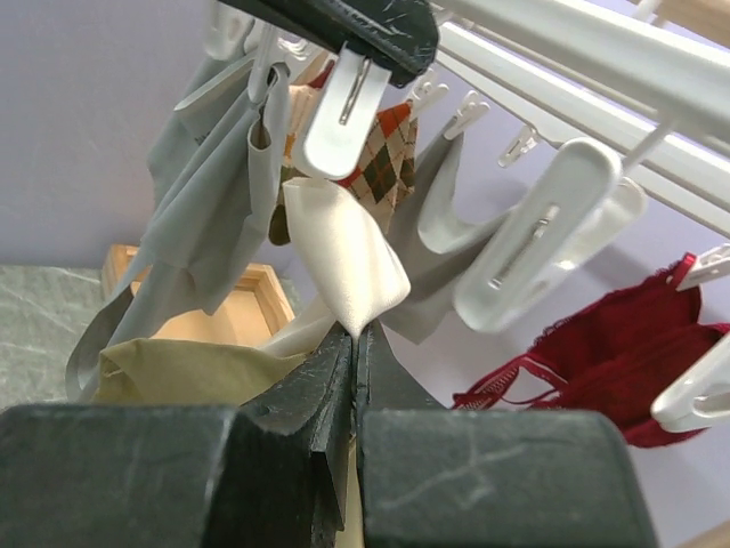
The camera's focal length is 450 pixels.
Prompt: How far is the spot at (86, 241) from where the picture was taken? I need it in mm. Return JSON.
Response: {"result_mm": 574}

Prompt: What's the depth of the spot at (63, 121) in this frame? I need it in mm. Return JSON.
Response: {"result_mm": 467}

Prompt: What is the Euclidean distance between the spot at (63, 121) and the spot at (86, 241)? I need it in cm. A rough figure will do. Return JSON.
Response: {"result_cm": 17}

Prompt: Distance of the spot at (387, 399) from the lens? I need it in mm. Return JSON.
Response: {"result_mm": 81}

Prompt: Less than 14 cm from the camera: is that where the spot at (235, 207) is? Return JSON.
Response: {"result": false}

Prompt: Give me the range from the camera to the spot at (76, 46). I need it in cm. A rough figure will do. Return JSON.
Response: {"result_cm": 43}

